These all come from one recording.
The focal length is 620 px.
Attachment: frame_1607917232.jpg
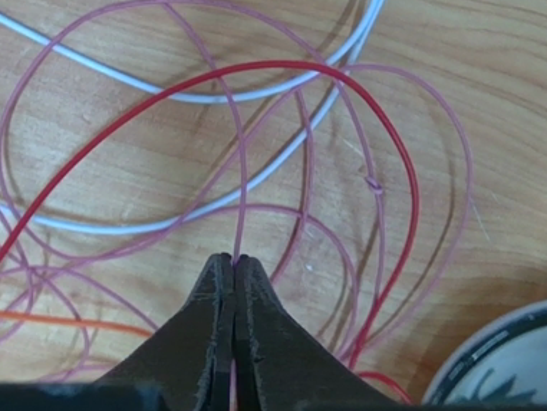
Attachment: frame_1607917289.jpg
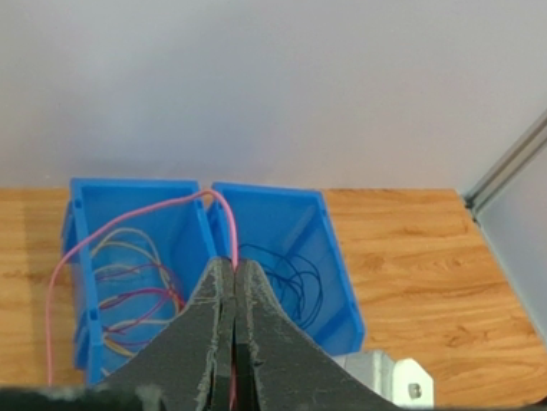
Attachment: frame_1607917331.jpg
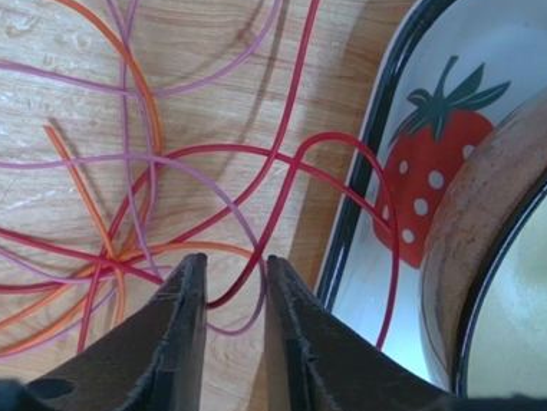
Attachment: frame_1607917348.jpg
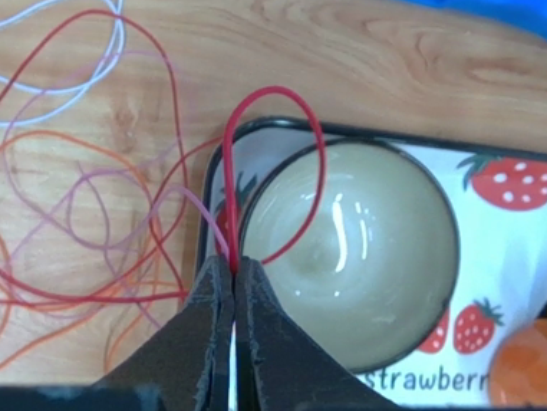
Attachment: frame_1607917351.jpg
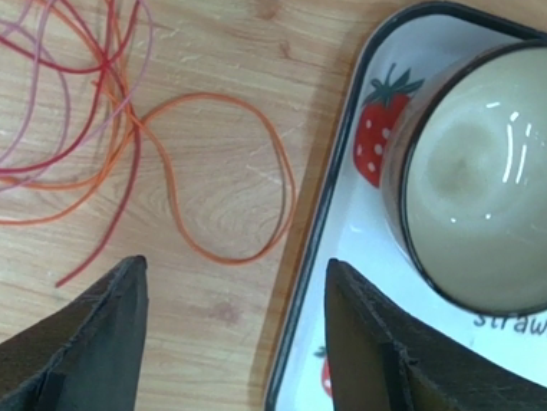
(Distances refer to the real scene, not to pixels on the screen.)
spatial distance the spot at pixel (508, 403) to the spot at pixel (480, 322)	33 centimetres
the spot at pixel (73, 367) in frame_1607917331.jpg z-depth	8 centimetres
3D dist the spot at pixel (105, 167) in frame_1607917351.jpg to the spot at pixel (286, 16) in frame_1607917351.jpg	12 centimetres
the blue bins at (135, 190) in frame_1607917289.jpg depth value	71 centimetres
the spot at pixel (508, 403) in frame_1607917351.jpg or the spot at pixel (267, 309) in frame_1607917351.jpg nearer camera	the spot at pixel (508, 403) in frame_1607917351.jpg
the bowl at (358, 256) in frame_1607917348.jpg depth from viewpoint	39 centimetres
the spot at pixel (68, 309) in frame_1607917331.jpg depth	19 centimetres
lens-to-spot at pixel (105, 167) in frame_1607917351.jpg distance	30 centimetres
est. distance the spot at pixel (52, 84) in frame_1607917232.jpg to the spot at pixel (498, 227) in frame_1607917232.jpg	14 centimetres
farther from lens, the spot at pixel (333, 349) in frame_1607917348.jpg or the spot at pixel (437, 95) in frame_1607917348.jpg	the spot at pixel (437, 95) in frame_1607917348.jpg
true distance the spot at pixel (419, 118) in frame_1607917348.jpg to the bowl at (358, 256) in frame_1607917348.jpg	11 centimetres
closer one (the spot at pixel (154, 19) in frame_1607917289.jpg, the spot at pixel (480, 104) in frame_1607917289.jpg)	the spot at pixel (154, 19) in frame_1607917289.jpg
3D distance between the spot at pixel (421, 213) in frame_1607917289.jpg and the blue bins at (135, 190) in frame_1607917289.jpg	53 centimetres
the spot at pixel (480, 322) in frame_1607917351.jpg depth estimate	38 centimetres
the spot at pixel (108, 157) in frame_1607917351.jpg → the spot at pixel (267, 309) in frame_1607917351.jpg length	12 centimetres
